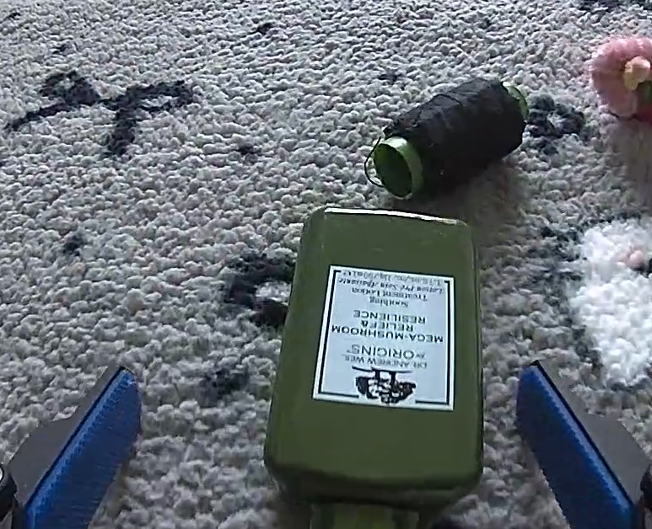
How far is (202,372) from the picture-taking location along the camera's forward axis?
12.4 cm

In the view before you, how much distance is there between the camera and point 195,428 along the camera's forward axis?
116mm

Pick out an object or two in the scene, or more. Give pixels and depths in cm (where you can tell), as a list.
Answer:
- dark thread spool (455,137)
- green bottle (379,352): 9.9 cm

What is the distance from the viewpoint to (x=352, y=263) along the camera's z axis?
4.33 inches

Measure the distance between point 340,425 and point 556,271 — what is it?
8.4 centimetres

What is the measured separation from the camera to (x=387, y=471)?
87 millimetres

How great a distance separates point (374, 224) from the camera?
0.377 ft

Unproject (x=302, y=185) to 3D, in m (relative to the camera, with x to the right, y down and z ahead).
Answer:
(-0.007, -0.024, 0.159)

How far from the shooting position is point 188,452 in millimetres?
113

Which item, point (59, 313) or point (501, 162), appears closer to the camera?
point (59, 313)

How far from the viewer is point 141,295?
136 mm

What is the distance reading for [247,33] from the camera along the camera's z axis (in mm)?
213

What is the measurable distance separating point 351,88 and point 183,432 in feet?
0.44

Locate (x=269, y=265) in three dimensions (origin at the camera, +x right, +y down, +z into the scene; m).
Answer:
(-0.015, 0.000, 0.142)

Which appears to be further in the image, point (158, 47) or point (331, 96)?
point (158, 47)

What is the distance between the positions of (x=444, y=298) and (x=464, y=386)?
0.02 meters

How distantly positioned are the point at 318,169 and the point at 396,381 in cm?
8.6

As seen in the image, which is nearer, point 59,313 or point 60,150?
point 59,313
